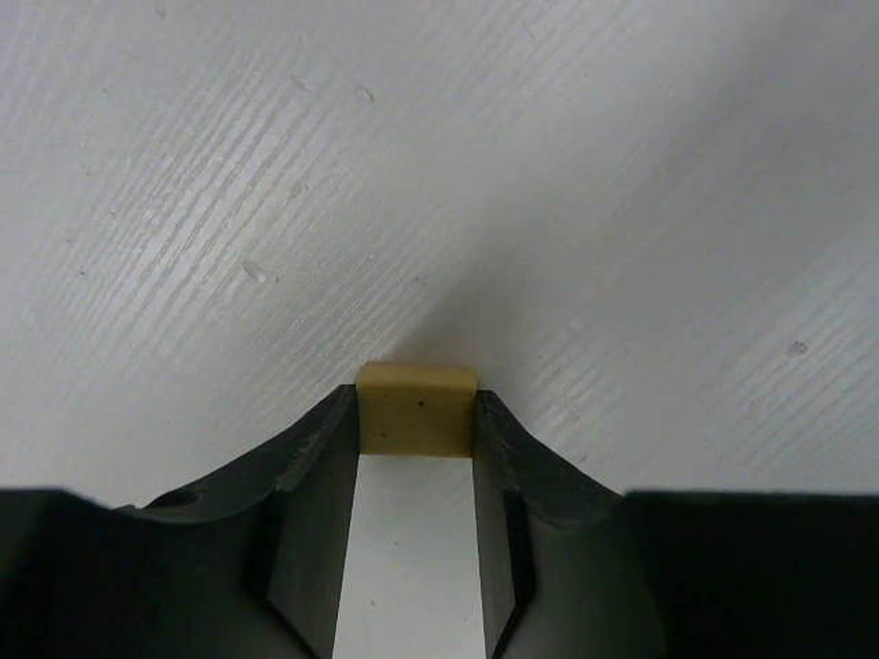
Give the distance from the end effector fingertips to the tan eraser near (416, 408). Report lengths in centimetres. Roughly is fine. 1 centimetre
